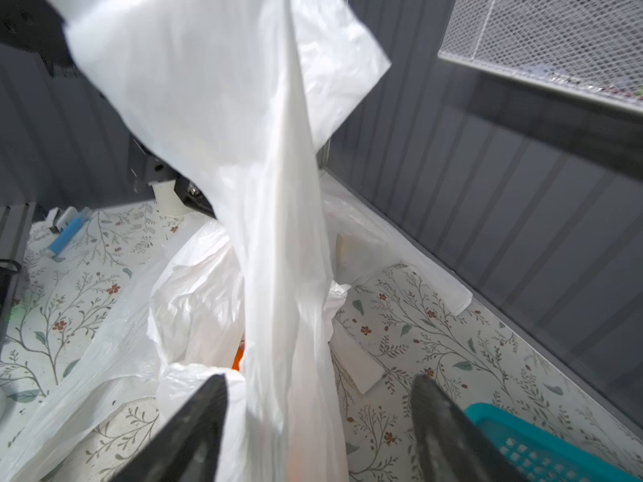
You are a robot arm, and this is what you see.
Estimate the distance between the camera and the point at column 590, row 206. Reply in plain English.
Answer:
Roughly 15.1 in from the viewpoint.
Tell me if the point at column 59, row 132 is nearer to the camera than 14 in. Reply YES or NO.
Answer:
NO
Quick one: depth of the point at column 11, row 21? Reply in plain English.
Answer:
Around 6.6 in.
I'd like the distance from the camera to the point at column 382, row 389. Reply in plain English.
Answer:
I'd say 15.1 in.
Depth to the point at column 609, row 460, please. Reply in plain English.
Answer:
The point at column 609, row 460 sits about 13.9 in away.
I need the actual distance from the point at column 609, row 460 to the point at column 11, row 21, not the on-screen one. Reply in plain English.
Answer:
It comes to 28.2 in.
Given the point at column 610, row 211 and the point at column 631, row 98, return the one farther from the camera. Reply in plain English.
Answer:
The point at column 610, row 211, I'd say.
